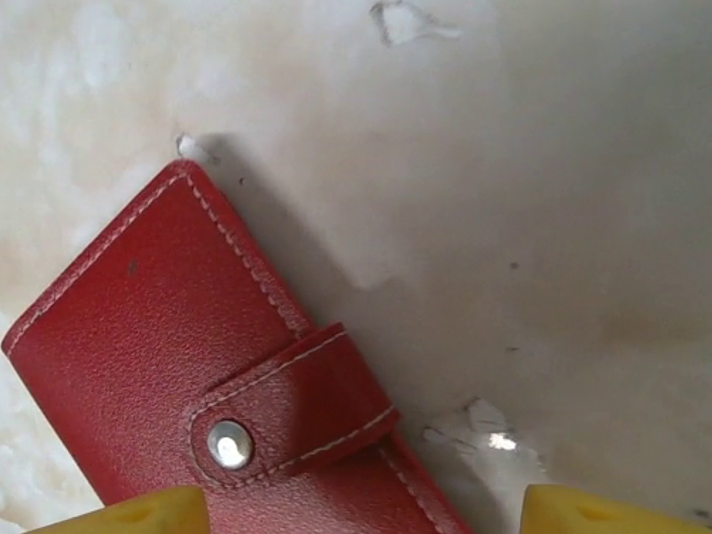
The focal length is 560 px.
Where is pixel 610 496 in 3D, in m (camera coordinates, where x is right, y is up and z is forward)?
(0.045, -0.040, 0.095)

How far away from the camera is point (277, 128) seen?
0.11 metres

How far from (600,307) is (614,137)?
0.090 feet

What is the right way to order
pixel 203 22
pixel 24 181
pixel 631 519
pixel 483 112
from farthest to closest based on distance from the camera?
pixel 24 181
pixel 203 22
pixel 483 112
pixel 631 519

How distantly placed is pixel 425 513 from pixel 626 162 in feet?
0.23

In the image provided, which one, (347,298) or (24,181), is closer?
(347,298)

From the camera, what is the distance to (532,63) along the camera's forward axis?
9.1cm

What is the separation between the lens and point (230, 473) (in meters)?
0.11

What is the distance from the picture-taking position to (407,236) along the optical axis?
0.10m

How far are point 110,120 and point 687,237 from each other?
0.394 feet

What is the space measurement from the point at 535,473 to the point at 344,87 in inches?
3.14

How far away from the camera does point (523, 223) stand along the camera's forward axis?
0.313ft

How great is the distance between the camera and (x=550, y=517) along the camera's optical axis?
0.08 metres

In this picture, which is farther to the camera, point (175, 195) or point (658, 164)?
point (175, 195)

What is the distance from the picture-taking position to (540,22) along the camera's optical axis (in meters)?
0.09

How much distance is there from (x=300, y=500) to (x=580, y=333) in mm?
61

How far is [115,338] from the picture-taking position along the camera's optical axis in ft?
0.39

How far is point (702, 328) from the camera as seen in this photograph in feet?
0.28

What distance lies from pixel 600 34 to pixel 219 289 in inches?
3.10

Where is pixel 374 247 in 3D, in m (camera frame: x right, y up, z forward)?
(0.004, 0.004, 0.108)

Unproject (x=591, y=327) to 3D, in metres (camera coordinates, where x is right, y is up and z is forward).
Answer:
(0.040, -0.010, 0.093)

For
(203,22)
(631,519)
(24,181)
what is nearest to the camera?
(631,519)

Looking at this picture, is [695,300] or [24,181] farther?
[24,181]
